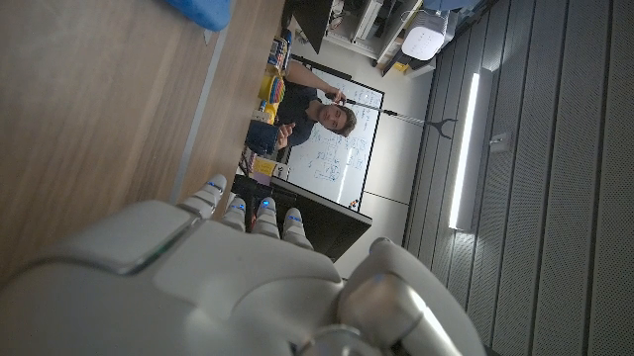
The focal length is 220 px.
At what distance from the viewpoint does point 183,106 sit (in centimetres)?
22.4

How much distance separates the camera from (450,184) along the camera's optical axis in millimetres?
2391

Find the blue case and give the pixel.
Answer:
(203, 12)

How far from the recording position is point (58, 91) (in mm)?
110

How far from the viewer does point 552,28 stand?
1.64 meters

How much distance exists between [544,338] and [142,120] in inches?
83.04

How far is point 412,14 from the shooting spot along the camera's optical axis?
5.982 feet

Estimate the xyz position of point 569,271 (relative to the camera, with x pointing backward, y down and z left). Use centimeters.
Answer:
(-128.5, 46.3, -145.0)

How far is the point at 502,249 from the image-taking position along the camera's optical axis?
1690 mm

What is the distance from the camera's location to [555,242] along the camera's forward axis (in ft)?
4.52

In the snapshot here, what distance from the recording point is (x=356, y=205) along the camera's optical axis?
2.59m

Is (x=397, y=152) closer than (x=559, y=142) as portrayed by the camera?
No

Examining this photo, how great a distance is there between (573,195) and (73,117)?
81.18 inches

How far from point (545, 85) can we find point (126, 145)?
7.851ft

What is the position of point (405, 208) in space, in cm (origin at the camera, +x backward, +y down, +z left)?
(-303.2, 28.5, -117.1)

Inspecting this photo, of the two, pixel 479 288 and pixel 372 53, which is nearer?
pixel 479 288

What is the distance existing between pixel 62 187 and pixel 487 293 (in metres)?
2.32
